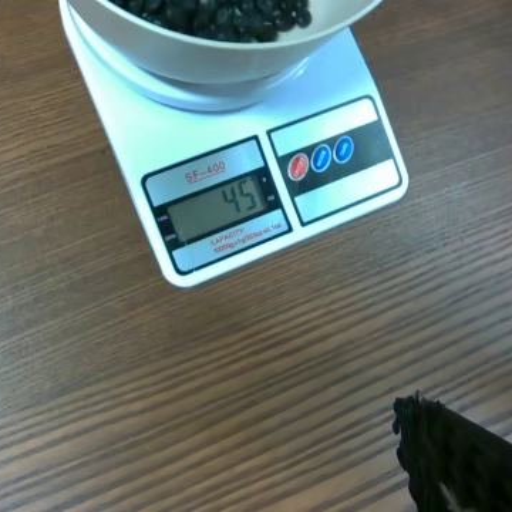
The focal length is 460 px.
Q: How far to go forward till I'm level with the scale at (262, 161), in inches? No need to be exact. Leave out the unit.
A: 7
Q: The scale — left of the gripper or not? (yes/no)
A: no
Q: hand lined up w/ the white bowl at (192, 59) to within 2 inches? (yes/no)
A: no
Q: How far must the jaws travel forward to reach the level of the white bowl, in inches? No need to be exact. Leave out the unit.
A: 5
